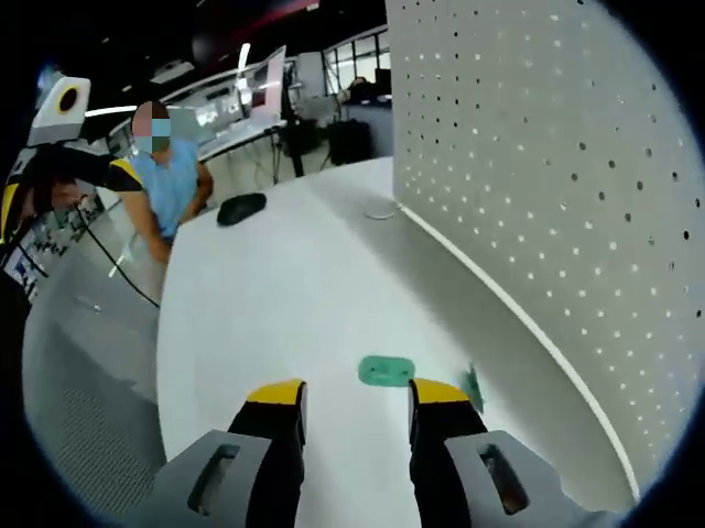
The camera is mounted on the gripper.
Report the depth value at the spot at pixel (243, 293).
25.0 cm.

Less than 100 cm between the lens and the spot at pixel (362, 121)? (yes/no)
No.

Compute the depth of the spot at pixel (310, 101) in camera coordinates.
356.2 cm.

Check whether the spot at pixel (269, 322) lies at a greater depth than the spot at pixel (199, 292). (yes/no)
No.

